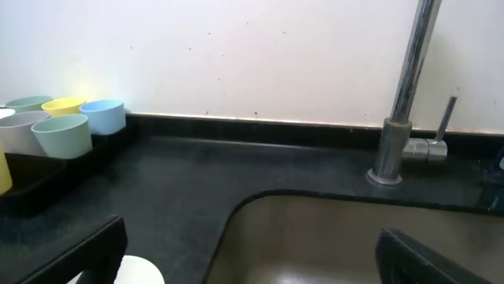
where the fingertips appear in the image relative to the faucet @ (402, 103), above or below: Below.
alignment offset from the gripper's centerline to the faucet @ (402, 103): 20 centimetres right / 4 centimetres down.
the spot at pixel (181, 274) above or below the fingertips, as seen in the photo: Below.
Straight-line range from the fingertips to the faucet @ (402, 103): 32 centimetres.
